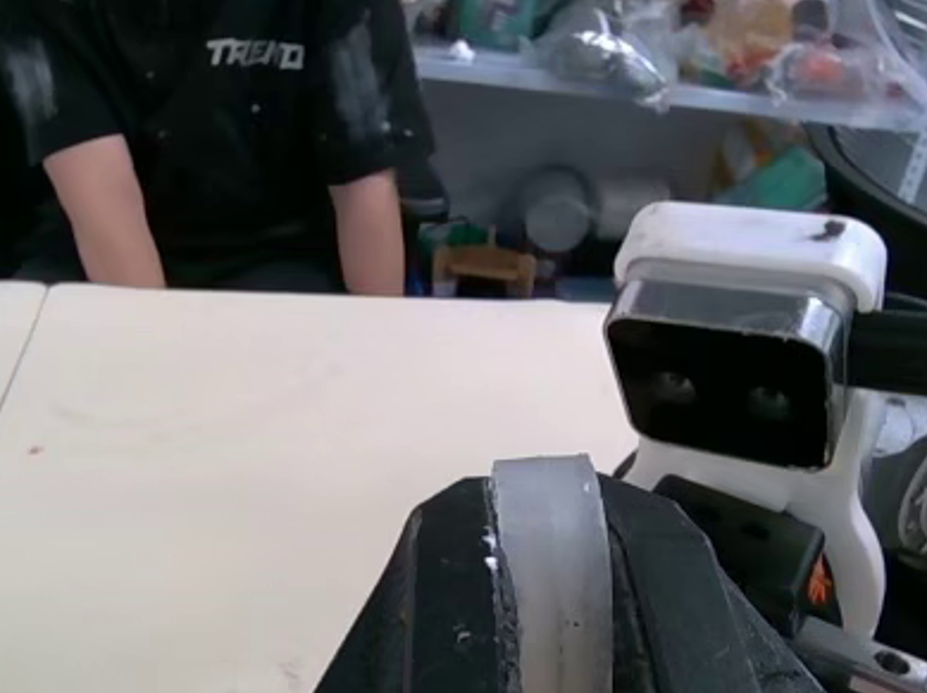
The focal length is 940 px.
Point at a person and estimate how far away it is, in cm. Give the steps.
Location: (191, 79)
Edges: (5, 79), (418, 79)
Apparent size = 418 - 5 = 413 px
Real size ≈ 39.6 cm
Distance from the camera = focal length · real size / apparent size = 940 · 39.6 / 413 = 90.1 cm
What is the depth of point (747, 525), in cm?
20.0
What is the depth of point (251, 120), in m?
0.932
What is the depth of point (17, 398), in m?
0.492
